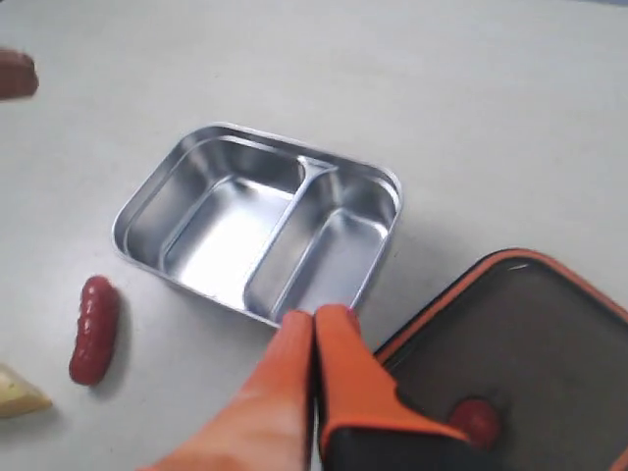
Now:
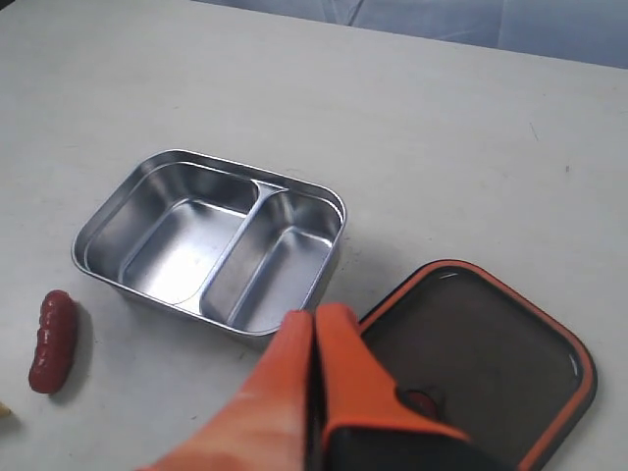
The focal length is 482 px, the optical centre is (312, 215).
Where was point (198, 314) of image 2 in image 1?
[241, 307]
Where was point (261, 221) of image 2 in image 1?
[307, 202]
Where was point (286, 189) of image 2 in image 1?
[335, 168]
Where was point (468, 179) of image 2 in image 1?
[540, 155]
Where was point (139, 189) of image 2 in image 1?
[180, 167]
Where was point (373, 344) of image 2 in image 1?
[429, 342]
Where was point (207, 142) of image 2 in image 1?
[248, 118]
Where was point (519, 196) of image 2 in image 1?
[601, 175]
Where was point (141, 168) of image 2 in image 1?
[182, 144]
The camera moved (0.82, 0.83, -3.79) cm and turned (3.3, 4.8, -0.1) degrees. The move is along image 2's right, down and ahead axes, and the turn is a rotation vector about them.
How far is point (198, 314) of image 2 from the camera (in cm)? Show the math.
Same point in image 1: (241, 307)
Lens distortion: small
Without the rotation = (241, 307) rotated by (-3.3, -4.8, 0.1) degrees = (198, 338)
Shift in y = 338 - 314 = 24 px
Pixels from centre = 338 - 215 = 123 px
Depth = (focal length * move down - pixels from centre * move ahead) / shift = (482 * 0.83 - 123 * (-3.79)) / 24 = (400.06 - (-466.17)) / 24 = 866.23 / 24 = 36.1 cm
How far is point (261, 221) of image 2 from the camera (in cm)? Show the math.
Same point in image 1: (307, 202)
Lens distortion: small
Without the rotation = (307, 202) rotated by (-3.3, -4.8, 0.1) degrees = (266, 230)
Shift in y = 230 - 221 = 9 px, too small to triangulate
Depth by eye ~ 43.6 cm
